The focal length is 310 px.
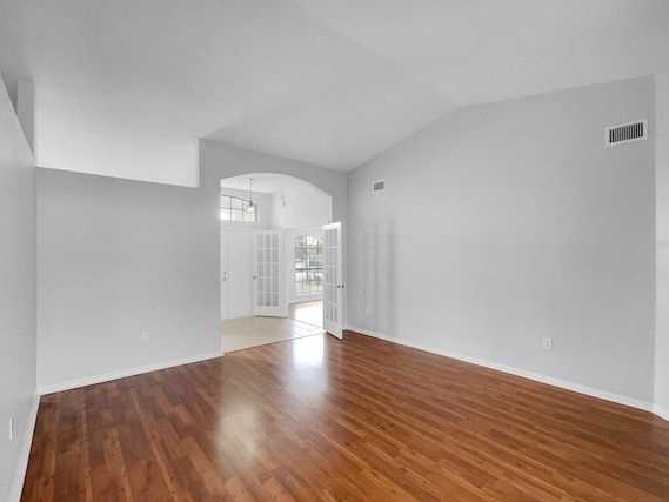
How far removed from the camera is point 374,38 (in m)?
2.76

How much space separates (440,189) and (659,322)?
8.44ft

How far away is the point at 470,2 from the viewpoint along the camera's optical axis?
2315 mm

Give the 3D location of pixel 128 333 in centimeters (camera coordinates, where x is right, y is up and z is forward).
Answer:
(-244, -97, 354)

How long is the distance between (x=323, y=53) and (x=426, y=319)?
3663mm

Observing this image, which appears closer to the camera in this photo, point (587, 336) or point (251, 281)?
point (587, 336)

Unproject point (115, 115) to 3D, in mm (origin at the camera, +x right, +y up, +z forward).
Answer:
(-2476, 1530, 3313)

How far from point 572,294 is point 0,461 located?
4.61 metres

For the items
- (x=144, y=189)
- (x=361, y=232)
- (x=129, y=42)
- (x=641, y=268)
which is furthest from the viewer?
(x=361, y=232)

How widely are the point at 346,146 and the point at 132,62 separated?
3.01 meters

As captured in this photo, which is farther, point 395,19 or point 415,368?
point 415,368

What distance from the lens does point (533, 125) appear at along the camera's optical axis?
143 inches

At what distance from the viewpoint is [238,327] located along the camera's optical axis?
19.4ft

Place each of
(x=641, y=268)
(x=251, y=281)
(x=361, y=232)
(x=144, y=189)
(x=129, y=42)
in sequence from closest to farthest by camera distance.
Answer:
(x=129, y=42) < (x=641, y=268) < (x=144, y=189) < (x=361, y=232) < (x=251, y=281)

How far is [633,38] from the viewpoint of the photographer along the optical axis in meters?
2.57

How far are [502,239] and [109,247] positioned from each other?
4.66 metres

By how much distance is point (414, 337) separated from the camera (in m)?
4.80

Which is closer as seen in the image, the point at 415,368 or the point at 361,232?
the point at 415,368

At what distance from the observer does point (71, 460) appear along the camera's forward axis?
6.90ft

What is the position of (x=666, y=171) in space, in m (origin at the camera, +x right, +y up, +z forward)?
(2.88, 0.70, 2.83)

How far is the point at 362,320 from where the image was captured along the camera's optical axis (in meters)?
5.60

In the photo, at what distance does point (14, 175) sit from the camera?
1908 millimetres

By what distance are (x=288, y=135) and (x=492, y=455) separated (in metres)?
4.09
